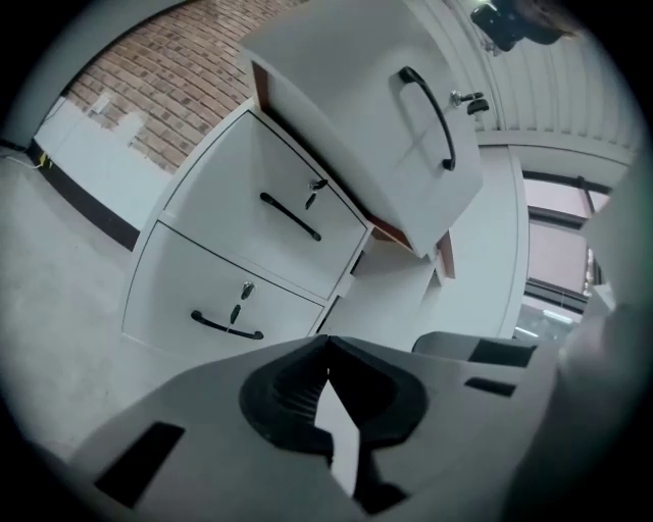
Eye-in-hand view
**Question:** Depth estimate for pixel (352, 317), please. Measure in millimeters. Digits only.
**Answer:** 833

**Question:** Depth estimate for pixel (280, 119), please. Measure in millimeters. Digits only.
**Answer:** 182

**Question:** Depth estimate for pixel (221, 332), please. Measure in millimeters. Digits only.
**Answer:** 200

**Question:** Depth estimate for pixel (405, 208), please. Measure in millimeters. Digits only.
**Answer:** 149

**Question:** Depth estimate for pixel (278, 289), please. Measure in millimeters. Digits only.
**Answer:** 240

